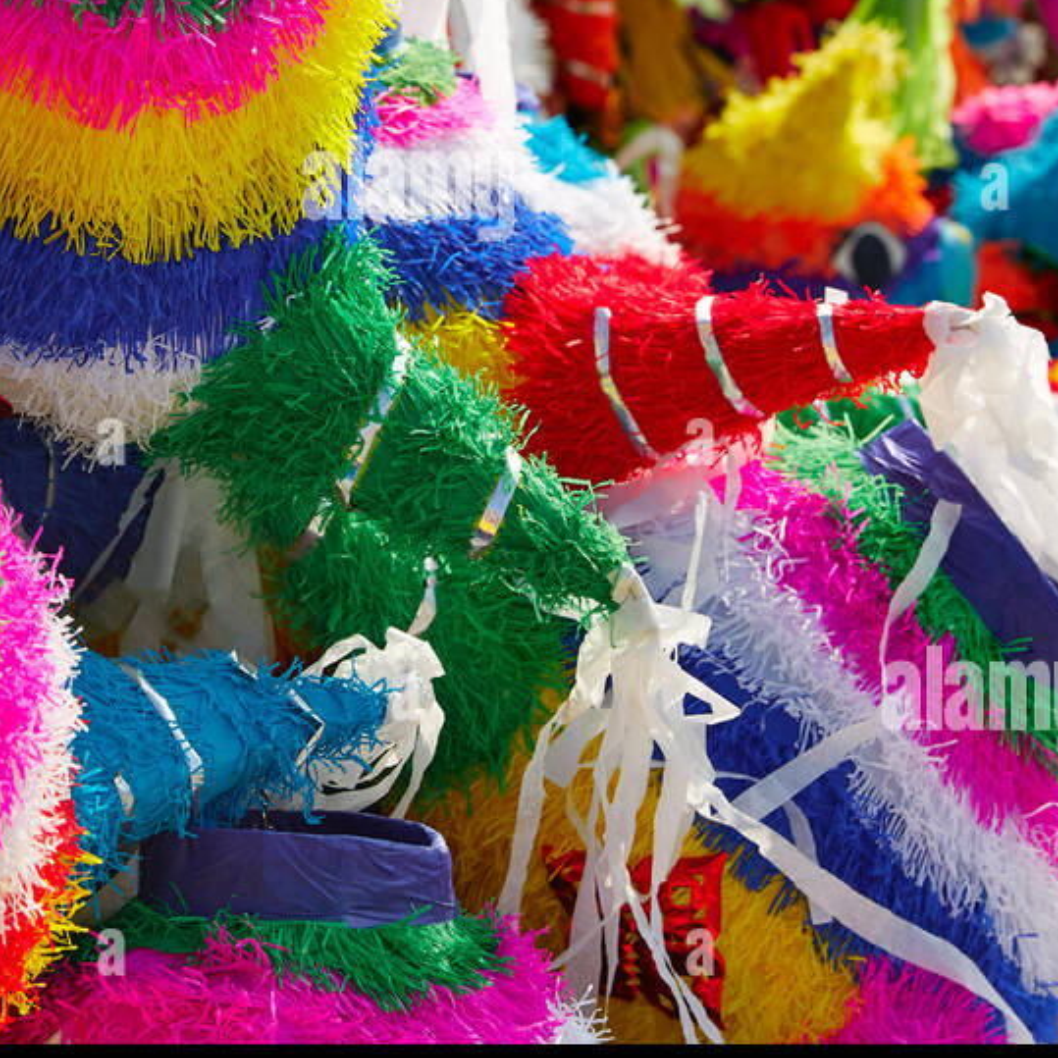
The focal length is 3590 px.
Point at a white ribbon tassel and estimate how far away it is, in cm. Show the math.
Location: (627, 766)
Edges: (580, 652), (1009, 1041)
Apparent size = sqrt((1009 - 580)^2 + (1041 - 652)^2) = 579 px
Physical size ≈ 23.3 cm
Distance = focal length * physical size / apparent size = 3590 * 23.3 / 579 = 144.5 cm
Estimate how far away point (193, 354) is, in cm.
141.5
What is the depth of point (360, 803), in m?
1.430
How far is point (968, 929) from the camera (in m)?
1.519
